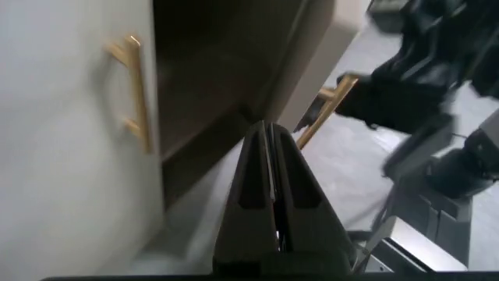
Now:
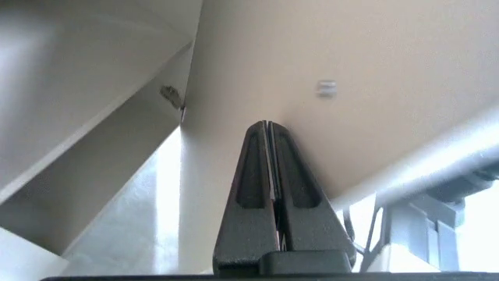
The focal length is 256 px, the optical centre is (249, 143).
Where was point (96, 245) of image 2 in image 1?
[173, 218]
